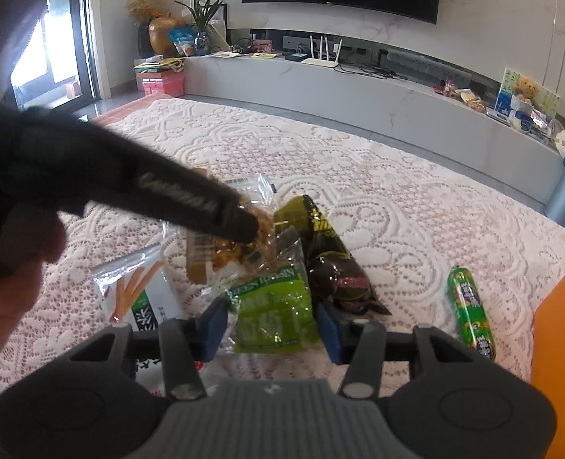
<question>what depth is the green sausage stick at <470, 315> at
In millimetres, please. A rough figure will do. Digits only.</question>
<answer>171</answer>
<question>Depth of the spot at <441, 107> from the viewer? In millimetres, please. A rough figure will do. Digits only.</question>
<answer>1233</answer>
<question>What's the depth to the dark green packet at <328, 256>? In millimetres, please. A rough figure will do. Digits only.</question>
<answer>194</answer>
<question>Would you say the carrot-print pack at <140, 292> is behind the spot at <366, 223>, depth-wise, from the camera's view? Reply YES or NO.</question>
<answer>NO</answer>
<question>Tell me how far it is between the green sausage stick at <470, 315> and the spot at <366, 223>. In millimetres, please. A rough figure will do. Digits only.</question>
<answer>130</answer>
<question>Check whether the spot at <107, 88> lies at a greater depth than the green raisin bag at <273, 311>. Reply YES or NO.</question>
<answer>YES</answer>
